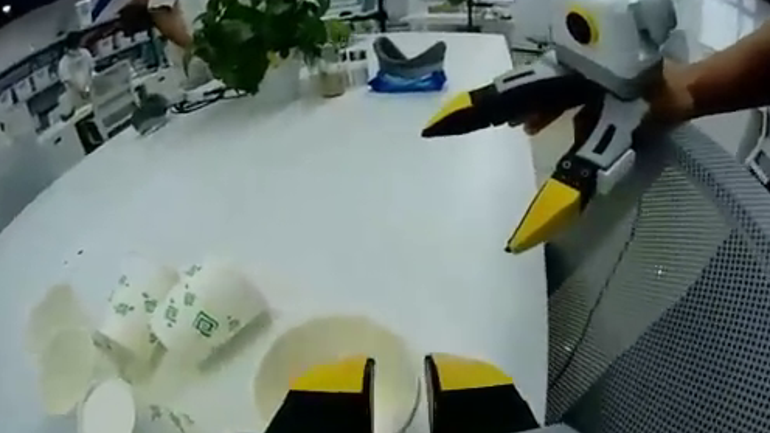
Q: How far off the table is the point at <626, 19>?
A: around 0.221 metres
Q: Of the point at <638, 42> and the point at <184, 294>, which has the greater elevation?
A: the point at <638, 42>
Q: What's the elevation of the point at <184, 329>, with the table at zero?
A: around 0.050 metres
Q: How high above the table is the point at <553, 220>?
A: around 0.113 metres
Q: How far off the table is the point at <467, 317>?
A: around 0.000 metres
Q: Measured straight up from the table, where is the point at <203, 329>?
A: around 0.044 metres
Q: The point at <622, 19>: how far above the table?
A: around 0.220 metres
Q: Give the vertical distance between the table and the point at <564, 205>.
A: around 0.120 metres
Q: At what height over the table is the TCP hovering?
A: around 0.108 metres
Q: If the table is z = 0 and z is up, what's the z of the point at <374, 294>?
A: around 0.000 metres
